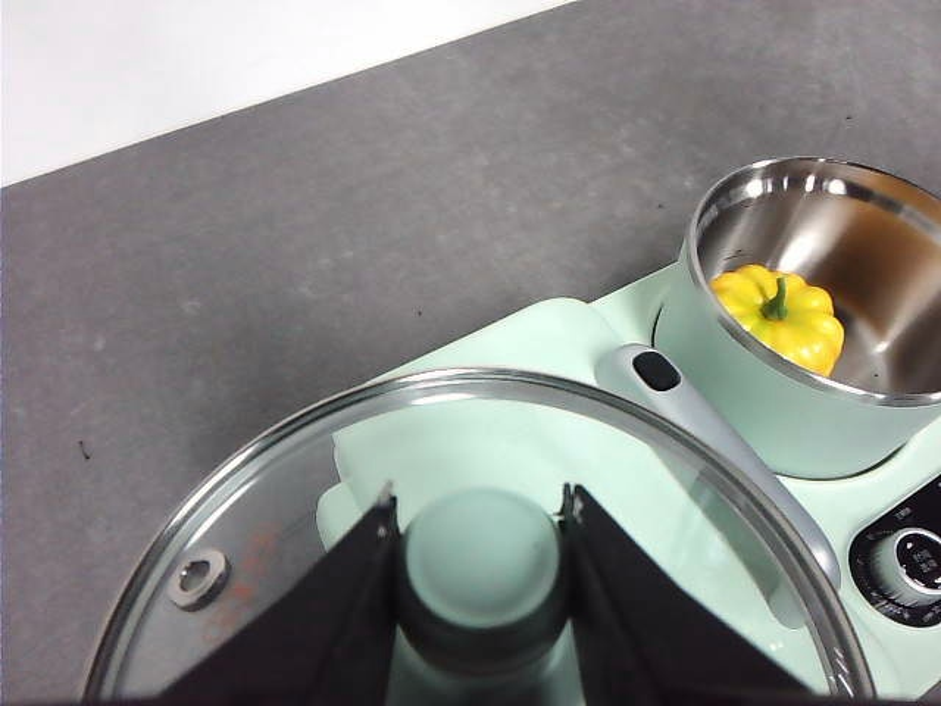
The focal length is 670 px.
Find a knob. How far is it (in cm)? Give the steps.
Position in the image: (906, 558)
Endpoints: (906, 528), (906, 605)
Apparent span = 605 - 528 = 77 px
Actual span: about 3.5 cm
Distance = focal length * actual span / apparent span = 670 * 3.5 / 77 = 30.5 cm
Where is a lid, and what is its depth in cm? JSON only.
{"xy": [435, 434], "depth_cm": 18.9}
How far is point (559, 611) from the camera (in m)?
0.107
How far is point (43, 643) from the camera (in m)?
0.357
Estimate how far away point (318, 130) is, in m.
0.598
